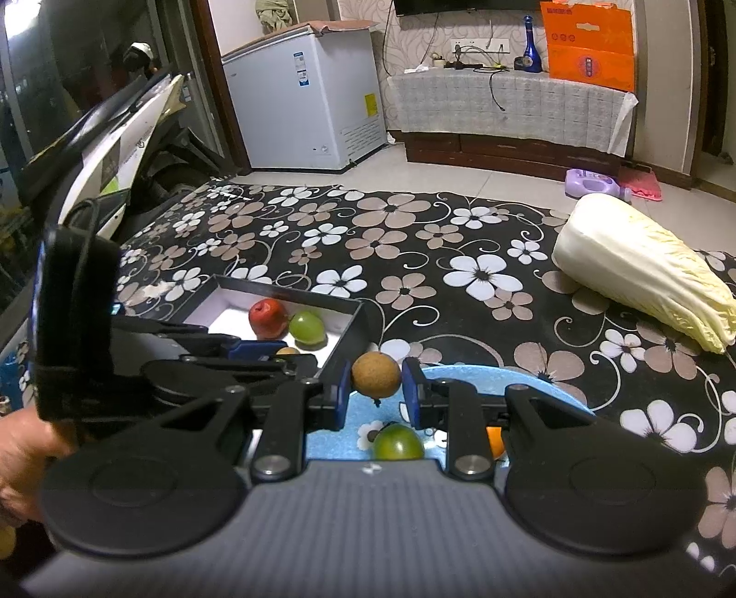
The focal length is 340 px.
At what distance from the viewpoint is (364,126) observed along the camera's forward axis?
194.0 cm

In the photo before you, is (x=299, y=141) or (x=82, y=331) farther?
(x=299, y=141)

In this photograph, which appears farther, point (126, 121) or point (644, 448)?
point (126, 121)

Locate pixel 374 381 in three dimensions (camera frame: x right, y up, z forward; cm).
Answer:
(0.1, -3.8, 12.9)

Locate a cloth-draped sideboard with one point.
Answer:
[506, 110]

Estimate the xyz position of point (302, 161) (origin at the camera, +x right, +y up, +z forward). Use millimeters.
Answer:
(-428, 739, 1963)

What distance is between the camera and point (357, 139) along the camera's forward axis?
1923mm

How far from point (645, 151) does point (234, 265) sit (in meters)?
2.061

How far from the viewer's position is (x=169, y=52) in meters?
1.693

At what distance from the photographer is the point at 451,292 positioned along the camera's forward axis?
311 millimetres

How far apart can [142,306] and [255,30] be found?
2.449m

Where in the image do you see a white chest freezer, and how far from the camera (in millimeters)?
(318, 106), 1651 millimeters

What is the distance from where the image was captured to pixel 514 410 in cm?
7.8

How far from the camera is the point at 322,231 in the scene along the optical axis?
0.444m

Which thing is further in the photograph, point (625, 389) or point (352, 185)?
point (352, 185)

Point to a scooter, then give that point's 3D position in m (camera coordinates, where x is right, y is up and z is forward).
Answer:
(115, 152), at (-0.860, 0.438, 0.838)

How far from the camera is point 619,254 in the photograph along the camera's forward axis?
0.224 meters

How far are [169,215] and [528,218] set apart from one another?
0.680 meters

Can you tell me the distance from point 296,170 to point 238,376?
2.097 meters

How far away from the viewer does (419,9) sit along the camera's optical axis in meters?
1.519
